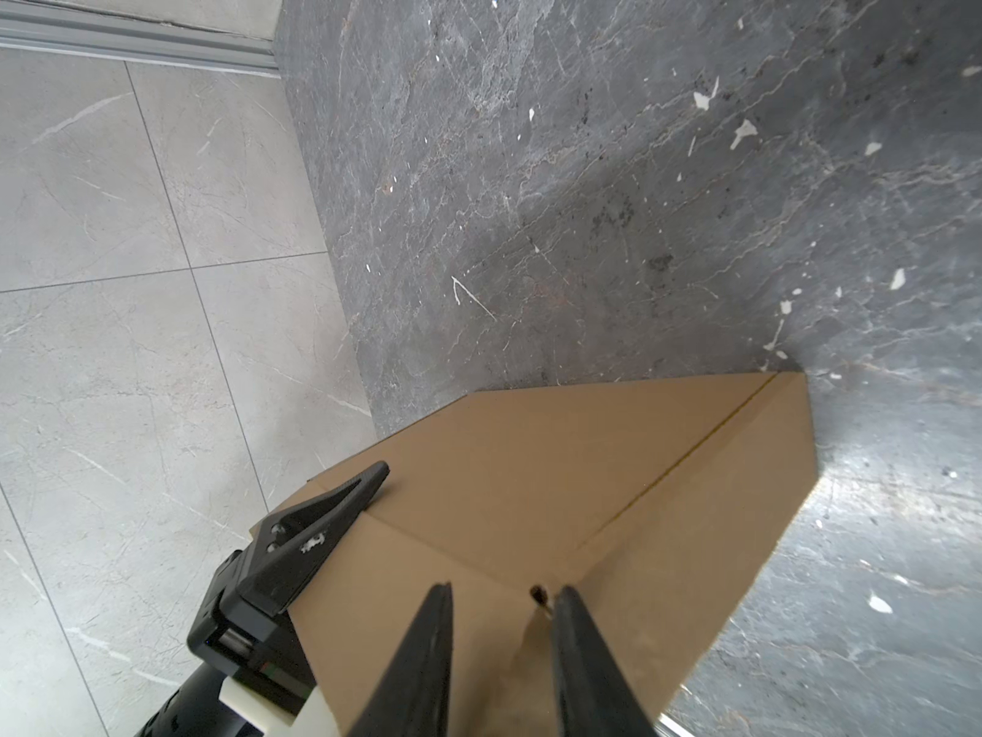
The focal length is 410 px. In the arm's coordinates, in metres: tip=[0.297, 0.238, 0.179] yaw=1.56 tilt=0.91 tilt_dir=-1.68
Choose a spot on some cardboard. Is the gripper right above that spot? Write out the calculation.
Cardboard: pixel (633, 492)
Where the gripper would land: (575, 550)
Gap right in the picture ~ -0.003 m
Gap up in the picture ~ 0.001 m
Picture right, in the arm's axes = (cos(yaw), sin(yaw)) = (cos(1.56), sin(1.56)) = (0.011, 1.000)
Picture up, in the arm's axes = (-sin(yaw), cos(yaw)) = (-1.000, 0.011)
Move = gap right * picture right + gap up * picture up = -0.003 * (0.011, 1.000) + 0.001 * (-1.000, 0.011) = (-0.001, -0.003) m
New position = tip + move = (0.297, 0.238) + (-0.001, -0.003) = (0.296, 0.235) m
Length of the move = sqrt((-0.001)**2 + (-0.003)**2) = 0.003 m
Lined up (within 0.02 m)? 0.003 < 0.02, so yes
